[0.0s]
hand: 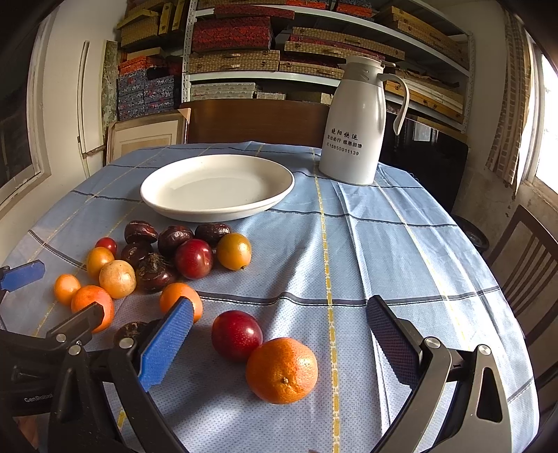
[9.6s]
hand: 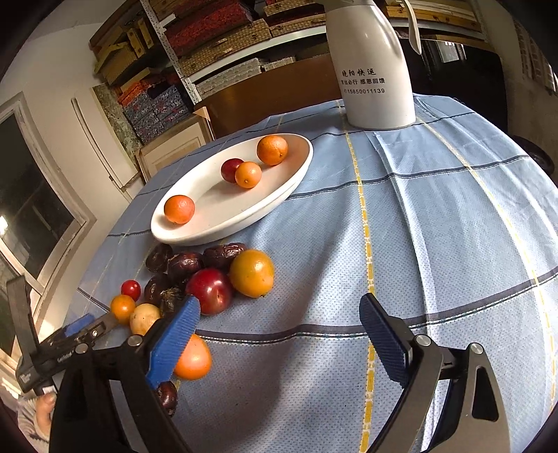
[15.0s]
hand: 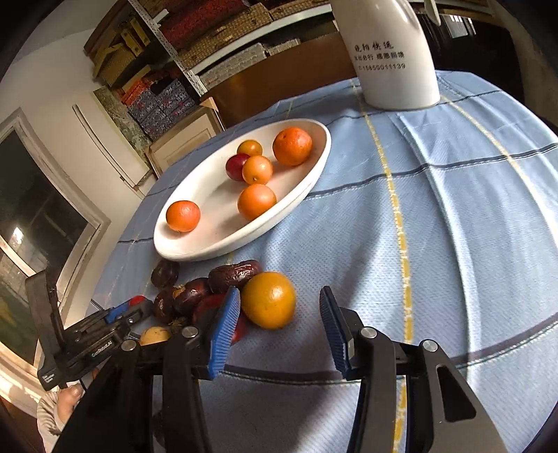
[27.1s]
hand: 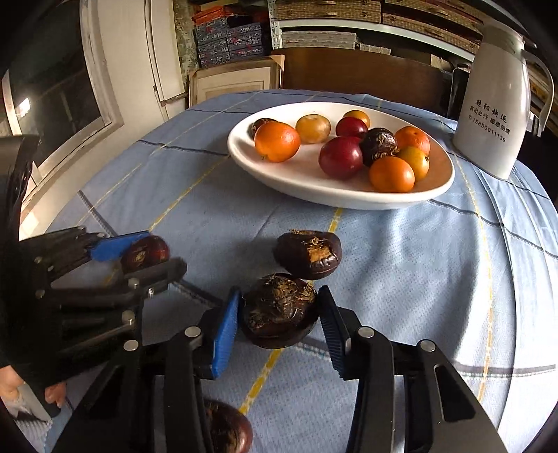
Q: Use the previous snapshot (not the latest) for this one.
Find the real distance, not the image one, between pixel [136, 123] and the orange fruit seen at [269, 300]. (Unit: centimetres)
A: 173.8 cm
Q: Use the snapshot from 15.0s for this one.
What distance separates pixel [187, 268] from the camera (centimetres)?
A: 23.4 cm
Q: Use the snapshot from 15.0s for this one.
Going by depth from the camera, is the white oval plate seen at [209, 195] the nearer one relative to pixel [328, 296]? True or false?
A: false
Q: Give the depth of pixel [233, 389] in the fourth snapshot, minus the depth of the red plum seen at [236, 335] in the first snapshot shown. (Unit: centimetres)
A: -3.6 cm
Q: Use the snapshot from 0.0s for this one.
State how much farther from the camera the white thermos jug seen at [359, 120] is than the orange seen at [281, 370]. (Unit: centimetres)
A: 26.5 cm
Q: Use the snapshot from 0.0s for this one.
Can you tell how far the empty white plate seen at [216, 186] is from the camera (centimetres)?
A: 36.8 cm
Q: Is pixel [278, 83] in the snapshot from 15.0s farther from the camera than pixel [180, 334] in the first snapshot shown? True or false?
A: true
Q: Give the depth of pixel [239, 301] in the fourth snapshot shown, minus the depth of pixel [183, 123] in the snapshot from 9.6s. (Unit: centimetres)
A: -94.3 cm
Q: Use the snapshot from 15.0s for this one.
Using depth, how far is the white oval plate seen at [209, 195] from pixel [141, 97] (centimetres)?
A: 144.0 cm
